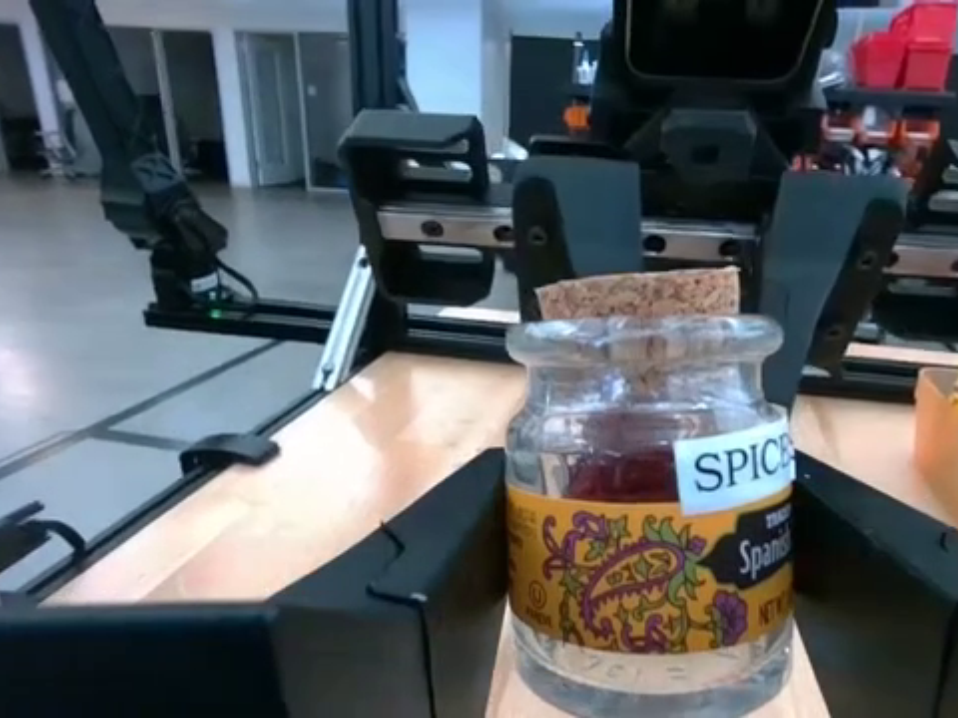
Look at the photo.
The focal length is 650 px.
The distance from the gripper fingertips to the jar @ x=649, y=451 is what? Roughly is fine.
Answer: Approx. 3 cm
